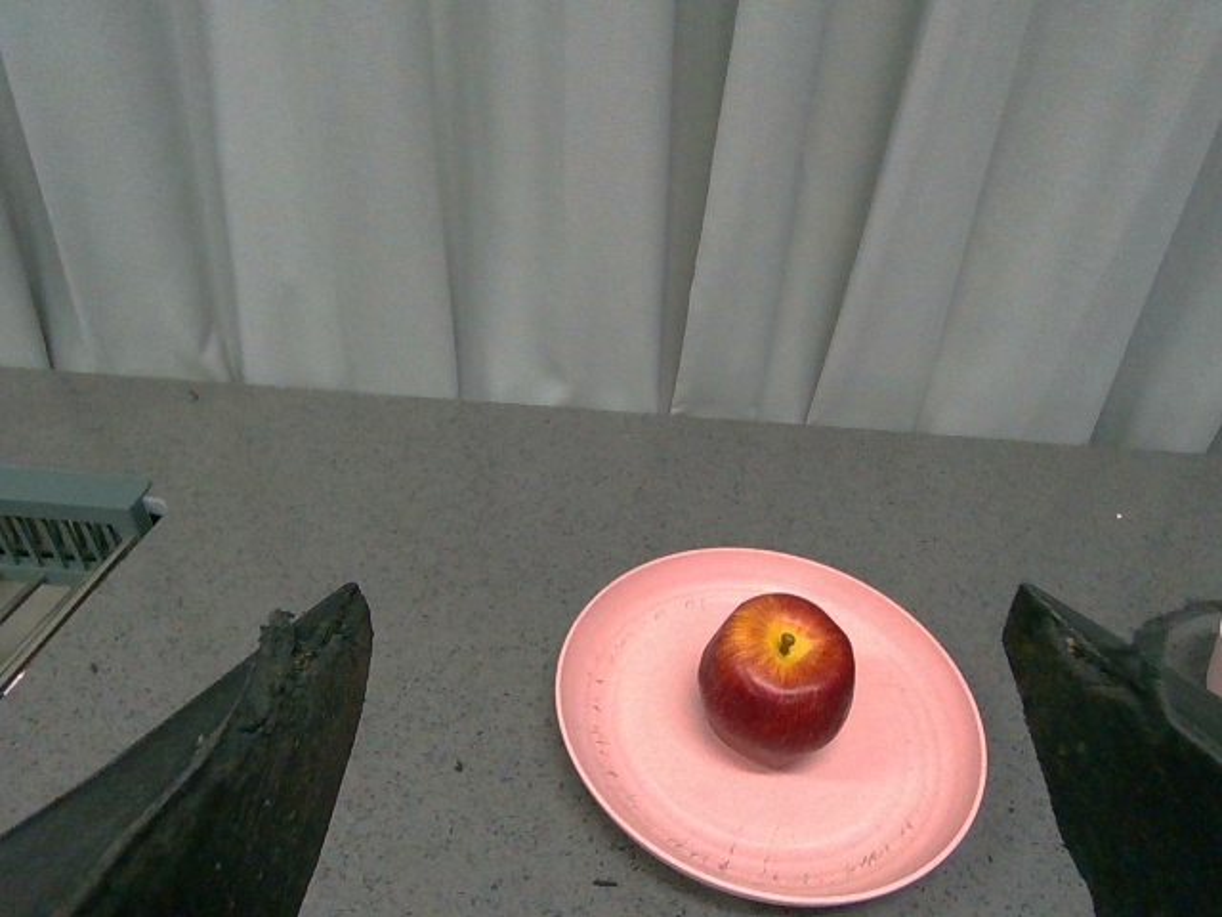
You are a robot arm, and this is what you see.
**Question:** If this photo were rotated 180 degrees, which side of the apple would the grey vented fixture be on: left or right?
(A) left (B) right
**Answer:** (B) right

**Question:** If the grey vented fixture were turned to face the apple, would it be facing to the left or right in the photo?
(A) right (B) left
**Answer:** (A) right

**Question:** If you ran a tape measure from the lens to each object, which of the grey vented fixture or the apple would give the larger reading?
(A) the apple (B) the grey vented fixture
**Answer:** (B) the grey vented fixture

